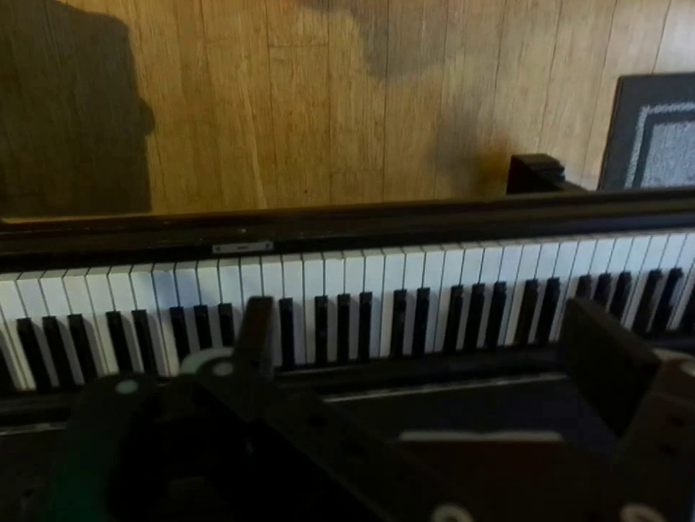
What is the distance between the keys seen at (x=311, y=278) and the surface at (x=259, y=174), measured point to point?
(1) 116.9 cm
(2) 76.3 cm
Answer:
(2) 76.3 cm
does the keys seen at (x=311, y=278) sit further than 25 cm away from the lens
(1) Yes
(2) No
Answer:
(1) Yes
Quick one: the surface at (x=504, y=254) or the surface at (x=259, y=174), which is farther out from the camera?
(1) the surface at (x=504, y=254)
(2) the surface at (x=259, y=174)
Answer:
(2) the surface at (x=259, y=174)
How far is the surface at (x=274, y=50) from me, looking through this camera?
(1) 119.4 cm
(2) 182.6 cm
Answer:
(1) 119.4 cm
